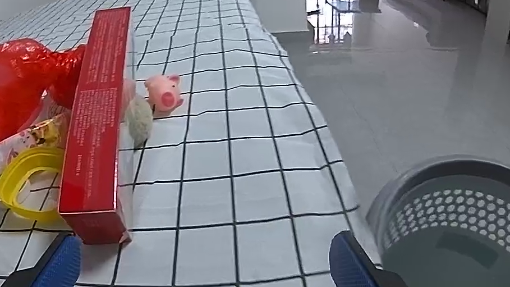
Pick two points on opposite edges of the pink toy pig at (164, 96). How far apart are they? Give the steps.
True size ≈ 4.1 cm
Endpoints: (161, 74), (167, 113)
Size in pixels = sqrt((167 - 161)^2 + (113 - 74)^2) = 39 px
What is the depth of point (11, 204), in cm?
24.5
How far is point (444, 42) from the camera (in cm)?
220.1
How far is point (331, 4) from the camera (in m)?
3.04
